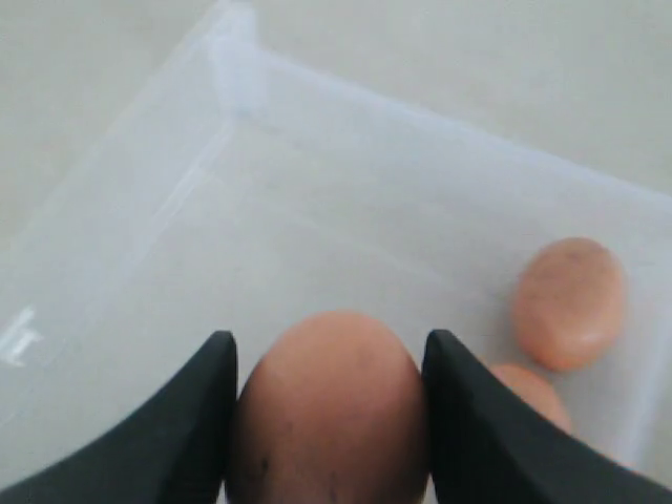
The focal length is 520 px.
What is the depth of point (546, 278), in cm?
20.3
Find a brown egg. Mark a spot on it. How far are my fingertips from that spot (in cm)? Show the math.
Where the fingertips would meet: pixel (332, 367), depth ≈ 12.0 cm
Brown egg: pixel (330, 422), depth ≈ 8.8 cm
Forward = object depth - fingertip depth = 8.8 - 12.0 = -3.2 cm
Right of the fingertips ≈ 0.0 cm
Down from the fingertips ≈ 0.1 cm
Total distance = sqrt(forward^2 + right^2 + down^2) = sqrt((-3.2)^2 + 0.0^2 + 0.1^2) = 3.2 cm
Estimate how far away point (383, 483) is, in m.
0.087
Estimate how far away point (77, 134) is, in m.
0.309
